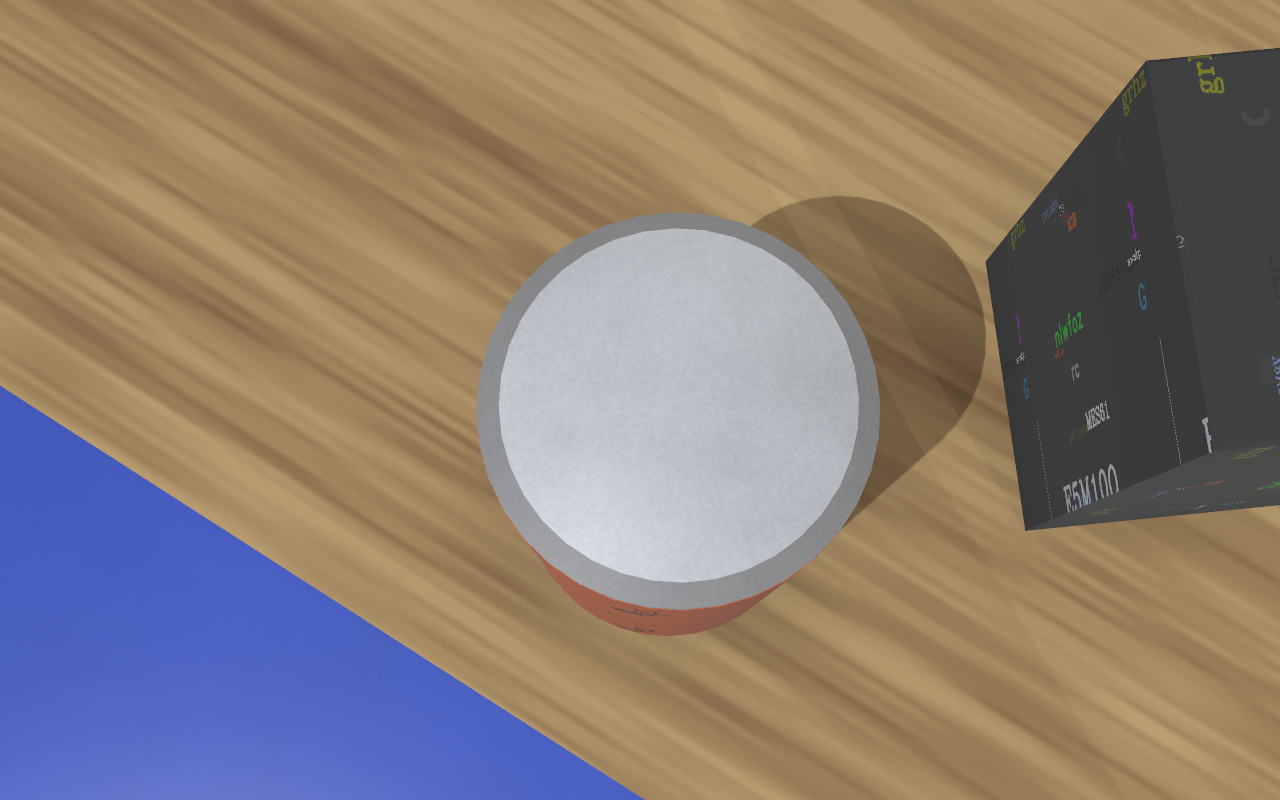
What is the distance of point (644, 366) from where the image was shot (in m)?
0.250

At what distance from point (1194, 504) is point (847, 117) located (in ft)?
0.412

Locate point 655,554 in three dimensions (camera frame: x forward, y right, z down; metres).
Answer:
(0.244, 0.002, 0.024)

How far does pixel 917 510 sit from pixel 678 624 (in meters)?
0.093

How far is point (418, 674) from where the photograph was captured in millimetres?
361

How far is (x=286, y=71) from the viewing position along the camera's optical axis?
389 mm

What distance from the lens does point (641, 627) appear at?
1.066 ft

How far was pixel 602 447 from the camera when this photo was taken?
0.812ft

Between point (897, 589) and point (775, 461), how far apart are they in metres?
0.129

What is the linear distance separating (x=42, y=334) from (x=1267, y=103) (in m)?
0.279

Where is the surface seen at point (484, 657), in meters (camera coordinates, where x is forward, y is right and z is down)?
(0.362, -0.036, 0.060)

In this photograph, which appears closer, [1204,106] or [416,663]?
[1204,106]

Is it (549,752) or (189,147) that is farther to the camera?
(189,147)

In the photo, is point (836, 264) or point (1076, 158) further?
point (836, 264)

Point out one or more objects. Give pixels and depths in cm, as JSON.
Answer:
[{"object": "can", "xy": [677, 418], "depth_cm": 24.8}]

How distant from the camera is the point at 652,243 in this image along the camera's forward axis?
0.832 ft

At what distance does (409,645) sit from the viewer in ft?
1.188

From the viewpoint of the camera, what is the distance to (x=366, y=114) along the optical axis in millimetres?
387
